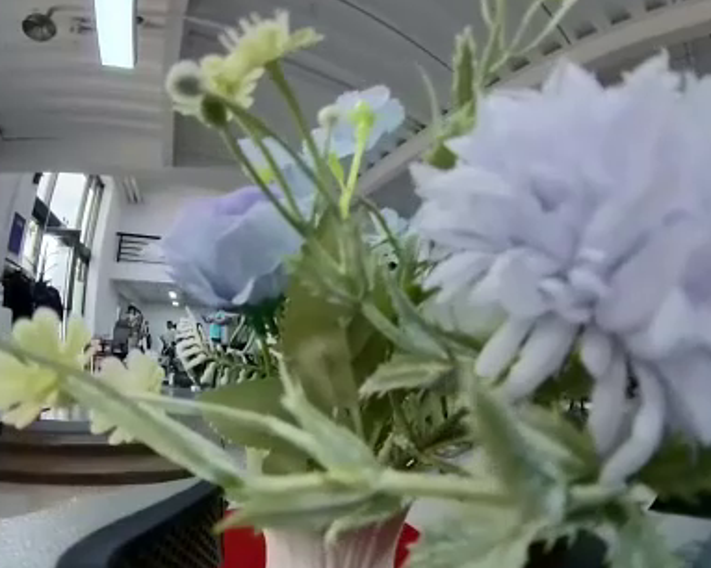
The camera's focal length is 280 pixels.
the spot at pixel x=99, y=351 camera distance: 431.9 cm
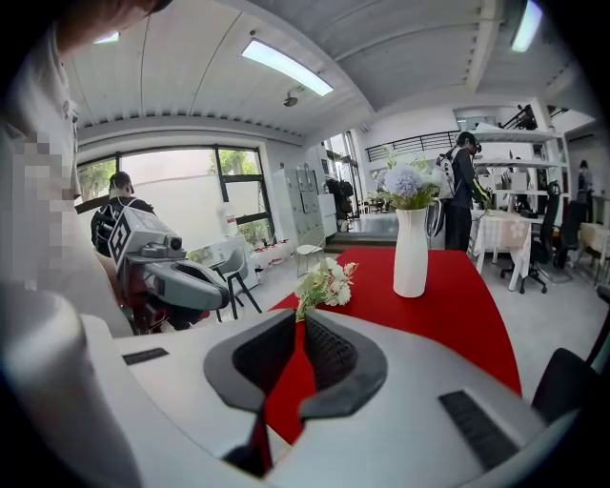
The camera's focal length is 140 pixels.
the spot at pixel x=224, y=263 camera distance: 152.4 cm
